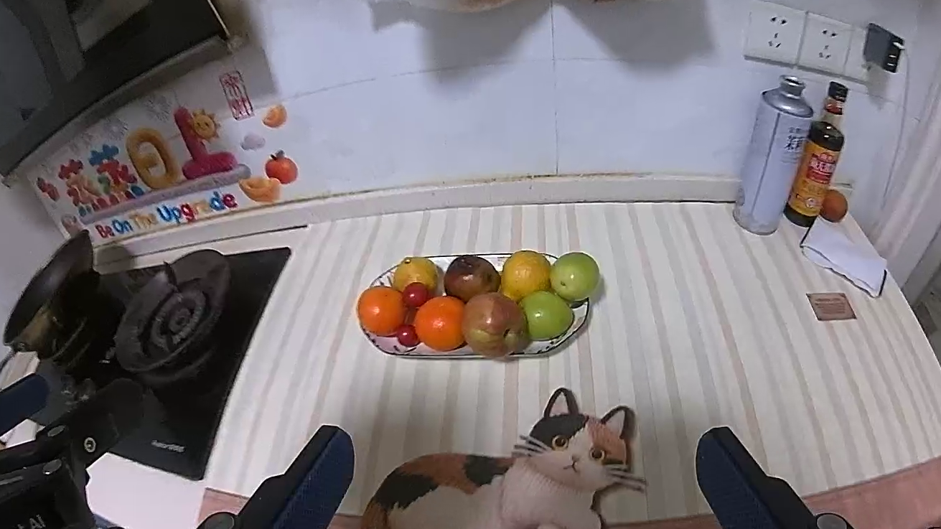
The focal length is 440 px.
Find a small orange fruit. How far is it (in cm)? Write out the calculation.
Location: (440, 319)
Edge pixels: (438, 350), (439, 296)
Span in pixels = sqrt((439 - 438)^2 + (350 - 296)^2) = 54 px
Actual span ≈ 5.9 cm
Depth = focal length * actual span / span in pixels = 440 * 5.9 / 54 = 48.1 cm
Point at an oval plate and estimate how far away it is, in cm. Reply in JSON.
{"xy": [388, 345], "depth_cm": 49.6}
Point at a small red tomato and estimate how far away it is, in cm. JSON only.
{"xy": [416, 293], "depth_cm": 49.9}
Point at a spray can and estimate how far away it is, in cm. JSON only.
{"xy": [783, 112], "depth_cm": 46.4}
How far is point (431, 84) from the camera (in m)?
0.536
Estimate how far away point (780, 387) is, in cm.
44.5
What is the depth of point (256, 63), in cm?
47.8
